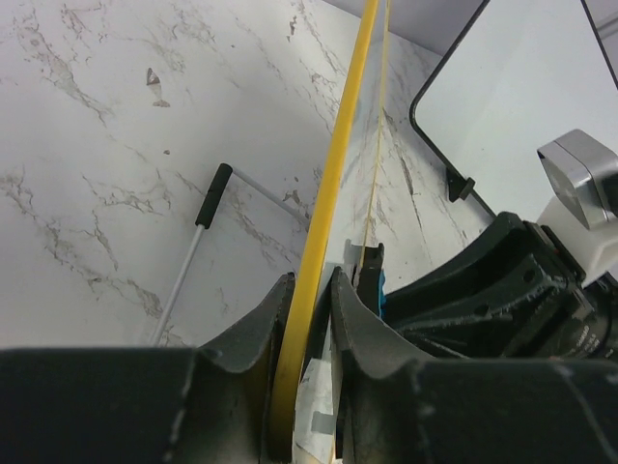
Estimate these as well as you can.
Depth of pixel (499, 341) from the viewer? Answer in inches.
8.9
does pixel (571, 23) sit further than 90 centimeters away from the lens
no
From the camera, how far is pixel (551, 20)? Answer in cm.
50.0
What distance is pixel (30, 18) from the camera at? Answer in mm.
229
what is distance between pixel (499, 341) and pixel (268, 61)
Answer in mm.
311
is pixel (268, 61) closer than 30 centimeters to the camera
no
